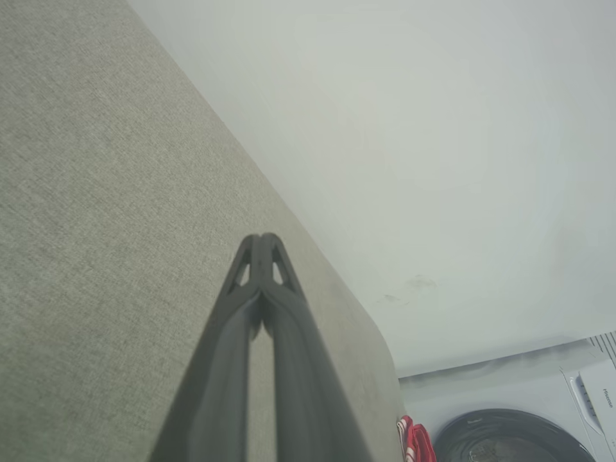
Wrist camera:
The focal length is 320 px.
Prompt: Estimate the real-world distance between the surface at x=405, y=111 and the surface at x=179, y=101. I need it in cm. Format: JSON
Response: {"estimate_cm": 44.7}

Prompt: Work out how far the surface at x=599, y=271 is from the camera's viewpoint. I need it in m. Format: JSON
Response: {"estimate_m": 0.919}

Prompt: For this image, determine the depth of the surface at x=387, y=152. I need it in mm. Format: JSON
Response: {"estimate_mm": 668}

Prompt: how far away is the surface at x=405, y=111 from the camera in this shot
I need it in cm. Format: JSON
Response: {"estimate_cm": 61.7}

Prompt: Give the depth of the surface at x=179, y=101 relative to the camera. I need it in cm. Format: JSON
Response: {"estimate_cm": 32.2}

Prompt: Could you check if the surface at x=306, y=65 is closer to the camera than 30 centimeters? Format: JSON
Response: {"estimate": false}

